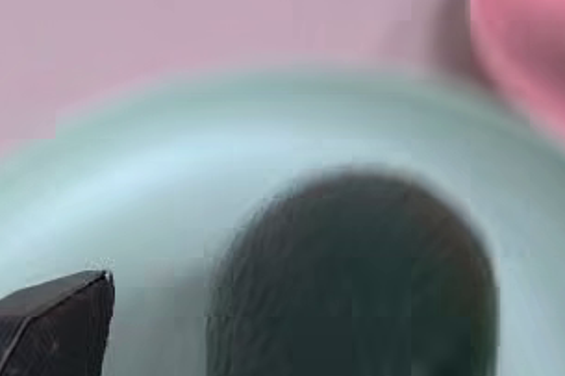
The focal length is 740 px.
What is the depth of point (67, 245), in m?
0.198
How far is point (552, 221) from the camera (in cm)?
18.3
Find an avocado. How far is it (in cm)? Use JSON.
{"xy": [351, 363], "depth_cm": 11.6}
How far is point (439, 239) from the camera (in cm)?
13.8
